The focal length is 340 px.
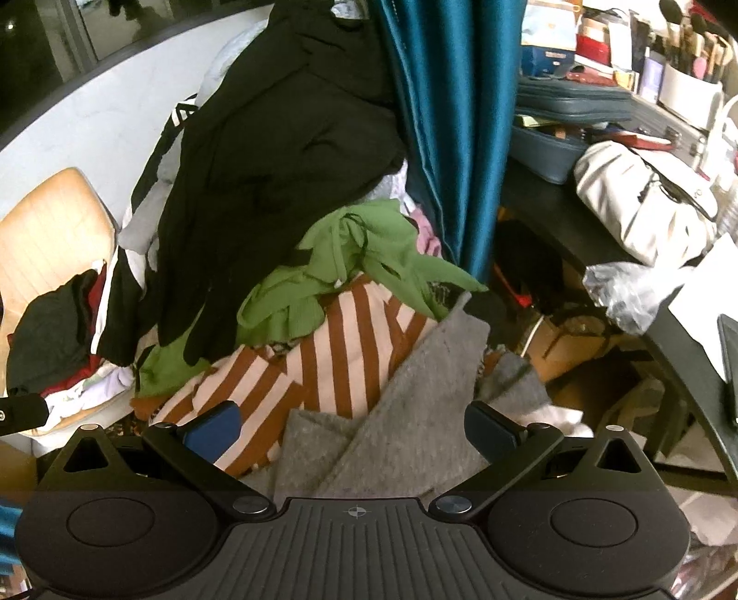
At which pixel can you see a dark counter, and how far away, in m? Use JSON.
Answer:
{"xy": [577, 240], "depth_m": 0.372}

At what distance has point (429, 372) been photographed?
366 mm

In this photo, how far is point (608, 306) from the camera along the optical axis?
0.300 metres

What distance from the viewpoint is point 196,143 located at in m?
0.349

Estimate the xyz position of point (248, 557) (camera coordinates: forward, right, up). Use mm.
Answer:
(42, -16, -36)

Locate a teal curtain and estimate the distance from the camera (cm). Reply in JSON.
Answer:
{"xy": [452, 139], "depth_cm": 38.8}

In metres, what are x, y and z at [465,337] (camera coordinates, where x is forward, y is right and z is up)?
(0.403, 0.131, -0.019)

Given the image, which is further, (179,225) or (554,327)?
(554,327)

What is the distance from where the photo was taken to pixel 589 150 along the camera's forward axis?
1.222 feet

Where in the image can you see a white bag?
(646,199)

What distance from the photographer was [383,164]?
381 millimetres

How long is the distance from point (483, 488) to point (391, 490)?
0.265 m

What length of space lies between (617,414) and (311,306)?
2.908 ft

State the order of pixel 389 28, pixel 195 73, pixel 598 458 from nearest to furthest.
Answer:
pixel 598 458 < pixel 389 28 < pixel 195 73

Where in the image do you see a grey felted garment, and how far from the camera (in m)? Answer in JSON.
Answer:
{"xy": [406, 393], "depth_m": 0.346}

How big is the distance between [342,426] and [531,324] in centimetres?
57.3

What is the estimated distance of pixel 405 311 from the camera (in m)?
0.395

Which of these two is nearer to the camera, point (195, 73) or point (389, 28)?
point (389, 28)

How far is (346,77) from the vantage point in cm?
33.0

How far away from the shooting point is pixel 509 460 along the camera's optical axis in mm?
70

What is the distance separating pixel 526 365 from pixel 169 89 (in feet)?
6.060
